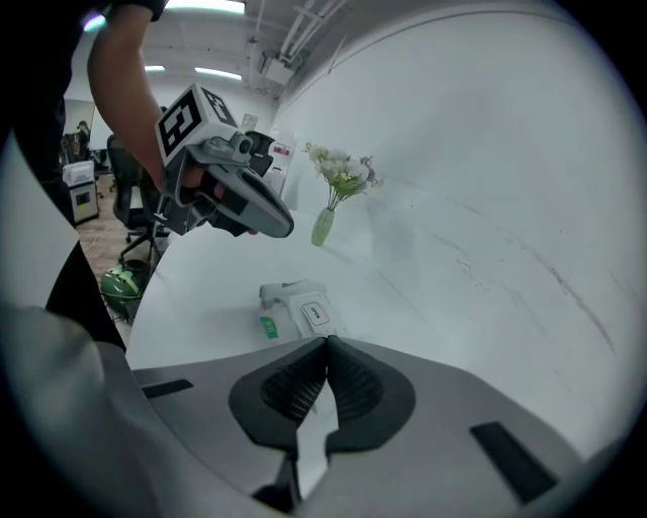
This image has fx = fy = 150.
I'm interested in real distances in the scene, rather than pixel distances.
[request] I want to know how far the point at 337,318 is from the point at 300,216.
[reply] 676 mm
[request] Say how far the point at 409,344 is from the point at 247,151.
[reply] 480 mm
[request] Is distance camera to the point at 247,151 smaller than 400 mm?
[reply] yes
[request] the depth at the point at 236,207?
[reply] 139 mm
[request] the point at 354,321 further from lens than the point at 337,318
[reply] yes
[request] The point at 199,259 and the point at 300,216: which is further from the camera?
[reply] the point at 300,216
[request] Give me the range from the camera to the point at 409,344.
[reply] 308 mm
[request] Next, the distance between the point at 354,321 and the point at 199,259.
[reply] 362 mm
